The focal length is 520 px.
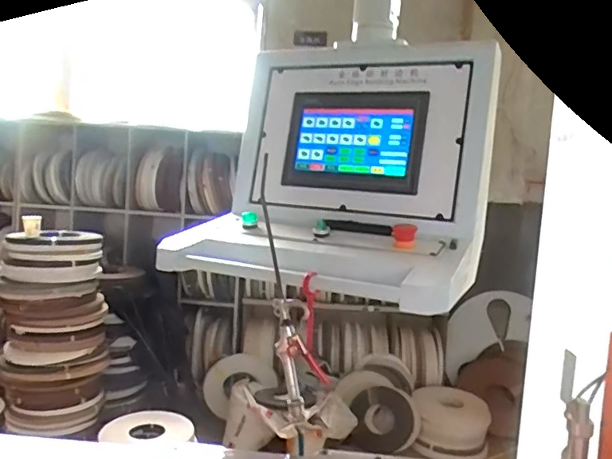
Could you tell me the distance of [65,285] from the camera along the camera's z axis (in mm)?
2370

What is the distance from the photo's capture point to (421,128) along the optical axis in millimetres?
944

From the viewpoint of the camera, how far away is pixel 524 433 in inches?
47.23

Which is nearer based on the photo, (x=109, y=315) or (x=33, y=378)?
(x=33, y=378)

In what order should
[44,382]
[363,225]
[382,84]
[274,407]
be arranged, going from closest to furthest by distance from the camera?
[363,225], [382,84], [44,382], [274,407]

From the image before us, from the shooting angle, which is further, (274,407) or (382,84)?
(274,407)

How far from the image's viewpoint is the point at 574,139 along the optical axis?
108.5 cm

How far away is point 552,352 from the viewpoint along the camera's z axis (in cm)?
120.2

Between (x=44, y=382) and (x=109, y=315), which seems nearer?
(x=44, y=382)

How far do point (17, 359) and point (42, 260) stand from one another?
513mm

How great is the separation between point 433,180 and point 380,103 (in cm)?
22.1

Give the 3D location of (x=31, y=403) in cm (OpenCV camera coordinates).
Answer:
(-123.8, 78.5, 235.0)

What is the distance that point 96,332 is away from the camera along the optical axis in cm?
255.2

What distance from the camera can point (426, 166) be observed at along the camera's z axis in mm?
937

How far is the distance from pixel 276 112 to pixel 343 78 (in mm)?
153

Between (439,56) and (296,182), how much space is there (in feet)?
1.238

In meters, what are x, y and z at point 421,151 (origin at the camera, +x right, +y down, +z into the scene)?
(0.210, -0.141, 0.944)

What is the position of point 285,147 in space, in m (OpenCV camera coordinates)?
(-0.043, -0.175, 1.113)

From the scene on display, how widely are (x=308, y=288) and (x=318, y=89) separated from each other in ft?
1.555

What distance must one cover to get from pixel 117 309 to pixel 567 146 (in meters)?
2.341

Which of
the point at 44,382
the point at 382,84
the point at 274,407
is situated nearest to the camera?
the point at 382,84

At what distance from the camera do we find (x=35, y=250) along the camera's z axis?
2.249 m

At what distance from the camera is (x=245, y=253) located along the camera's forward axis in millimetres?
861
